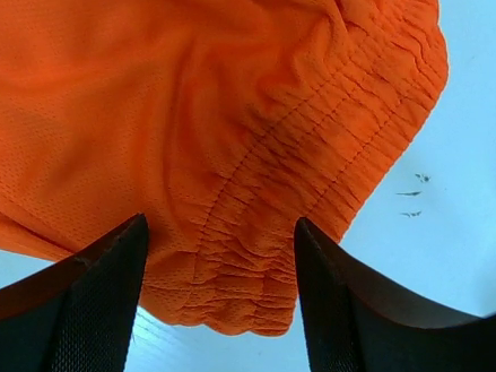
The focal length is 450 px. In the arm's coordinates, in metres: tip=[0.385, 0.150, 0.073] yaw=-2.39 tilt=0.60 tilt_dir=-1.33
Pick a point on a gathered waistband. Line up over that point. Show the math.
Gathered waistband: pixel (318, 149)
Where the gripper would land: (206, 203)
Offset right in the image ≈ 0.040 m
Offset up in the image ≈ 0.019 m
Image right, in the arm's axes = (cos(yaw), sin(yaw)) = (cos(-2.39), sin(-2.39)) = (-0.731, -0.683)
Image up, in the arm's axes = (-sin(yaw), cos(yaw)) = (0.683, -0.731)
Move = offset right * image right + offset up * image up = 0.040 * (-0.731, -0.683) + 0.019 * (0.683, -0.731) = (-0.016, -0.041) m
Goal = tip + move = (0.385, 0.150) + (-0.016, -0.041) = (0.369, 0.109) m
Distance to move = sqrt((-0.016)^2 + (-0.041)^2) = 0.044 m
Lined up before moving (within 0.02 m)? 0.044 >= 0.02, so no
